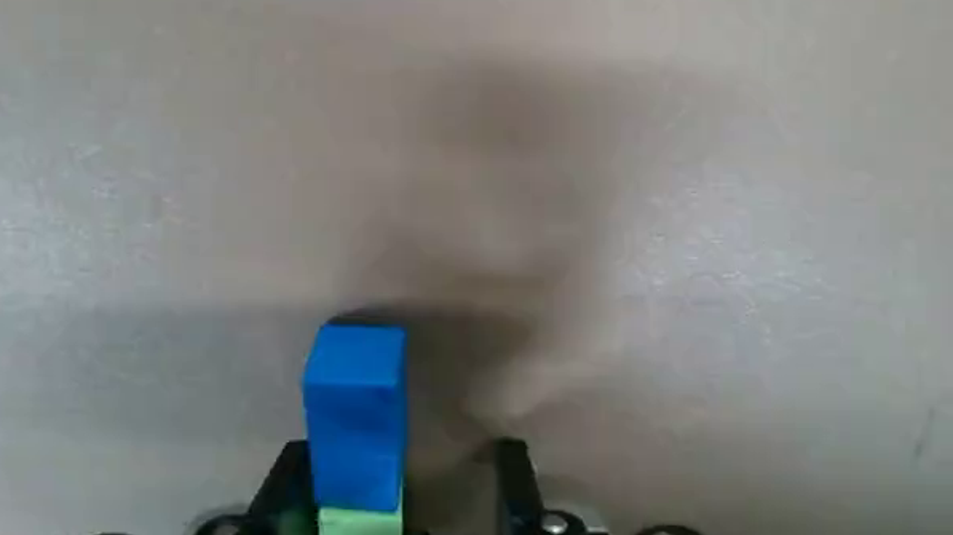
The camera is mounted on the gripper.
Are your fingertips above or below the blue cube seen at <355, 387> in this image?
below
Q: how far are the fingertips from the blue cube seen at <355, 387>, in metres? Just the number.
0.052
